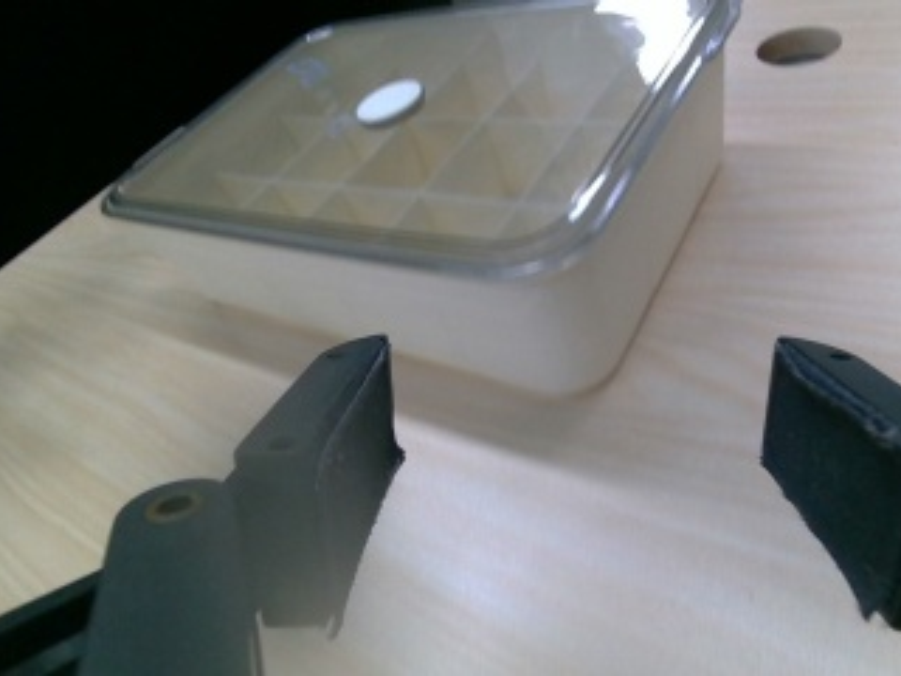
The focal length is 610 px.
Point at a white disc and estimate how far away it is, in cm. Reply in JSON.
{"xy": [387, 97], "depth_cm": 30.3}
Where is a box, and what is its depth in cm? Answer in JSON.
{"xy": [494, 314], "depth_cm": 21.5}
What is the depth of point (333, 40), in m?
0.42
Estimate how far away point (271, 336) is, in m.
0.34
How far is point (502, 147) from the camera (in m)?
0.31
